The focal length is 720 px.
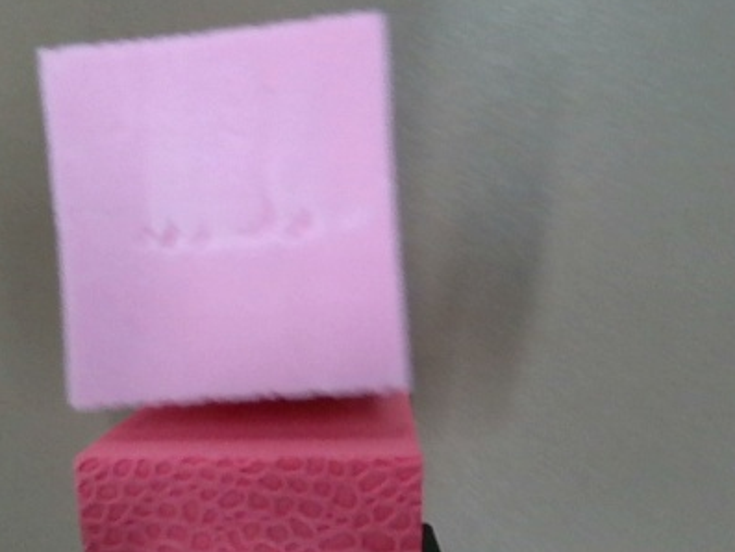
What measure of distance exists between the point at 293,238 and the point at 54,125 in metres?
0.046

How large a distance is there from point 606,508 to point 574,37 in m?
0.116

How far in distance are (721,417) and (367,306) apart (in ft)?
0.362

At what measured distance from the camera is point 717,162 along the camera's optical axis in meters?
0.178

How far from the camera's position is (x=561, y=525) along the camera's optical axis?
0.183 metres

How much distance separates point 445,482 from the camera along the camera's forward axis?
7.21 inches

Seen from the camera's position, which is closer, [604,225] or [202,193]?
[202,193]

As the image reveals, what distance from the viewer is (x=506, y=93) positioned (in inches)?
7.00

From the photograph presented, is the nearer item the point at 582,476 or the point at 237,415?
the point at 237,415

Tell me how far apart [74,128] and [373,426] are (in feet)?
0.248

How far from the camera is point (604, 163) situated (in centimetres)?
17.8

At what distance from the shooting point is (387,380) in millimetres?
121

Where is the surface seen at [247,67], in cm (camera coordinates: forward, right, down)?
(11.9, -2.0, -3.4)

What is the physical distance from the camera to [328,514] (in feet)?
0.392

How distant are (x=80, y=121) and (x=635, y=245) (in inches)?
5.10

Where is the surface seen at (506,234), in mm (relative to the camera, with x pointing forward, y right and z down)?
(180, 34, -10)

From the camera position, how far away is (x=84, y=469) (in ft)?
0.390

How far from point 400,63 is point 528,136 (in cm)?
3.6

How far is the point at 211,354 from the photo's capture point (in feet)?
0.398

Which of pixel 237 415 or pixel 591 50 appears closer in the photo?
pixel 237 415

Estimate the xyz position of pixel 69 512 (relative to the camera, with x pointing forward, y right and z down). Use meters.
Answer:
(0.185, -0.081, 0.064)
